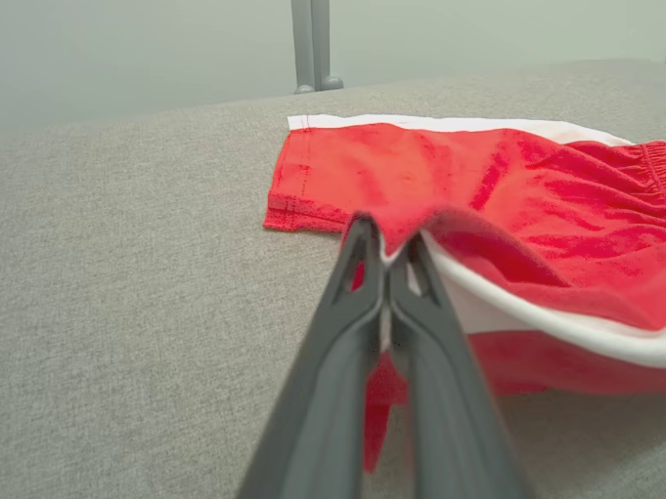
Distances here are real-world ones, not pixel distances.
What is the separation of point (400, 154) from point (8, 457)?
27.6 cm

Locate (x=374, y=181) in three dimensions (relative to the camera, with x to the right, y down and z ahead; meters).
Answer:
(0.028, -0.046, 0.316)

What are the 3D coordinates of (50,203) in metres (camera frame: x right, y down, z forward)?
(-0.185, -0.031, 0.323)

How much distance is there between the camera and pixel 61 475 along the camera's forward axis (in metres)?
0.200

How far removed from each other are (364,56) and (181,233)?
609mm

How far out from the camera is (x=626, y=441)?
21.3 centimetres

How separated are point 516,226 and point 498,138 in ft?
0.300

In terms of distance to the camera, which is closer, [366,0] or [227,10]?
[227,10]

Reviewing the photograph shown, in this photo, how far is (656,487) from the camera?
0.664ft

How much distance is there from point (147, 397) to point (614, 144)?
1.160ft

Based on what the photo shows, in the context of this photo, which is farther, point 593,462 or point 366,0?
point 366,0

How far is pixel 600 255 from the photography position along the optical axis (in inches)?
10.70

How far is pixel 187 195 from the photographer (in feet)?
1.070

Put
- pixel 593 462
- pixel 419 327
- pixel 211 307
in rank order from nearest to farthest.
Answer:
pixel 419 327, pixel 593 462, pixel 211 307

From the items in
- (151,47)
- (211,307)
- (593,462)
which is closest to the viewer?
(593,462)

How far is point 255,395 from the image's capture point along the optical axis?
22.2cm

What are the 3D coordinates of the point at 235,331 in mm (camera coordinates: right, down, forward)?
(-48, 40, 245)

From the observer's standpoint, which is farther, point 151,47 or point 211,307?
point 151,47

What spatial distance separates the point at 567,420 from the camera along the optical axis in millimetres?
218

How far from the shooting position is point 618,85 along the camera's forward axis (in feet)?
1.621

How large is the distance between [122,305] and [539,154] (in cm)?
28.6

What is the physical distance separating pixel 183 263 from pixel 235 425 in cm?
10.3

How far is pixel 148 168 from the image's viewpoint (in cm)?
35.3
